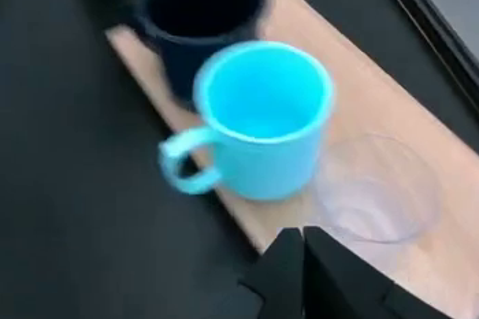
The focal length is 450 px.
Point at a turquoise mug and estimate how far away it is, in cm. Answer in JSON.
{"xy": [262, 84], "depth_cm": 32.2}
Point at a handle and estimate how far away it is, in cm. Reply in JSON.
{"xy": [197, 137], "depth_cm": 27.9}
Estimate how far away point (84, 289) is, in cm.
35.2
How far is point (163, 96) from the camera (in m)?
0.395
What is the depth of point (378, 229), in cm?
34.8
